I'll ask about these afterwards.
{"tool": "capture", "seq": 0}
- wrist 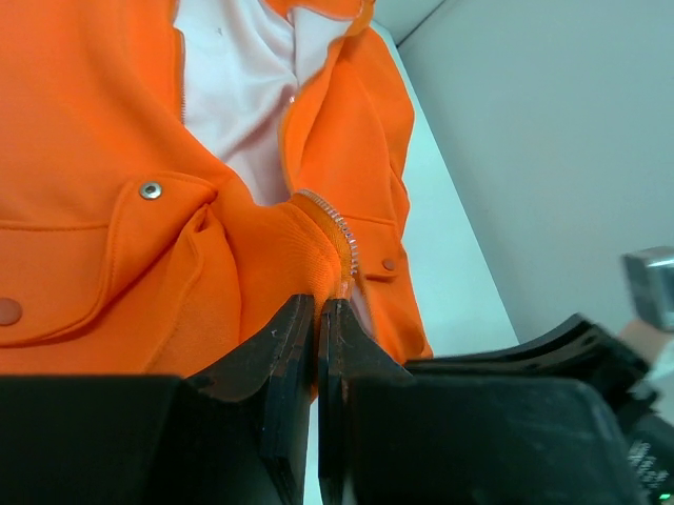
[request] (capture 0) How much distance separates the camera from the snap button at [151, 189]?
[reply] approximately 27.7 cm
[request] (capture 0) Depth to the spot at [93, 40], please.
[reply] approximately 31.2 cm
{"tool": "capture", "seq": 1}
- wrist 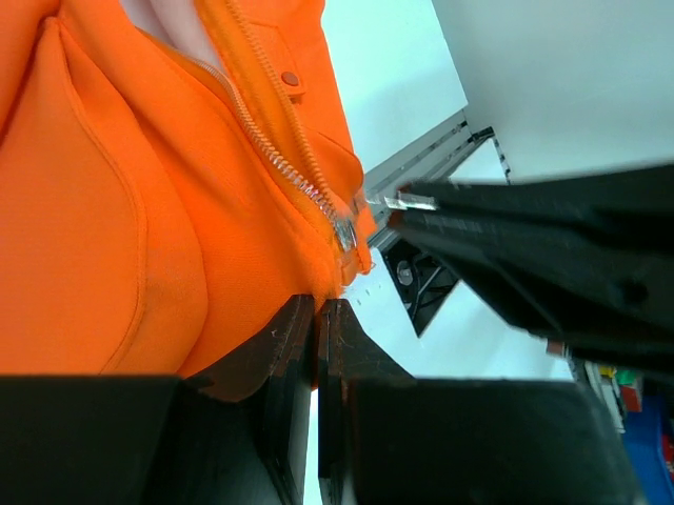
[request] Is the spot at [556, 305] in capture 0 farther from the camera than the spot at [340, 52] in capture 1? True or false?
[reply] true
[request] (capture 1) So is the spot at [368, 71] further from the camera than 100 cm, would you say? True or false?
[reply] false
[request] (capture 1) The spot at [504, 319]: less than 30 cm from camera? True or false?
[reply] true
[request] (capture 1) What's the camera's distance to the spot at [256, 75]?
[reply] approximately 15.7 cm
